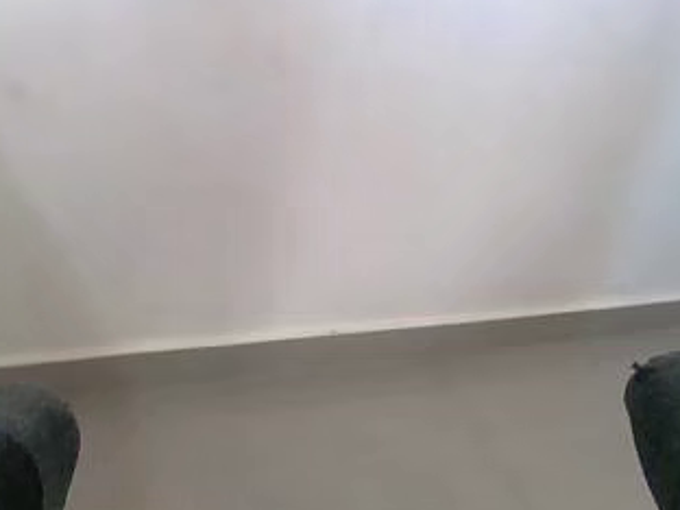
> Tell me the distance from the viewpoint to the spot at x=81, y=66. Give it in centimeters. A rough figure will do.
92 centimetres
> Depth estimate for the spot at x=306, y=33, please. Give it in centimeters. A rough figure will do.
99 centimetres
> How far apart, point to point, are the spot at x=328, y=27 and the spot at x=11, y=138 (centimeters)? A rough figure will do.
36 centimetres
> Tell me how far it is between the spot at x=306, y=33 and the spot at x=334, y=62. Give it in centimeters. A rough figure will do.
5 centimetres
> Please compare the spot at x=75, y=7 and the spot at x=334, y=62 and say which is nearer to the camera.
the spot at x=75, y=7
> depth of the spot at x=328, y=27
Give it in centimeters. A rough figure will do.
99 centimetres
> Less than 60 centimetres between the lens and the spot at x=11, y=138? Yes or no?
no
> Length of the straight line joining the spot at x=81, y=66 and the spot at x=75, y=7 (centimeters)? A rough figure will do.
6 centimetres
